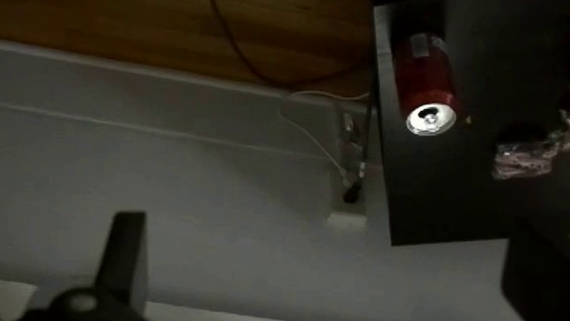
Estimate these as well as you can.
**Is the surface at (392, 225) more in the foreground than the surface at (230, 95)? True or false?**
True.

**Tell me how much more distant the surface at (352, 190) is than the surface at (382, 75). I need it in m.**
0.5 m.

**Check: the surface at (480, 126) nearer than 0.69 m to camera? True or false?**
False.

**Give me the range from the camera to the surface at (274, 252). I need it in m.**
1.3 m.

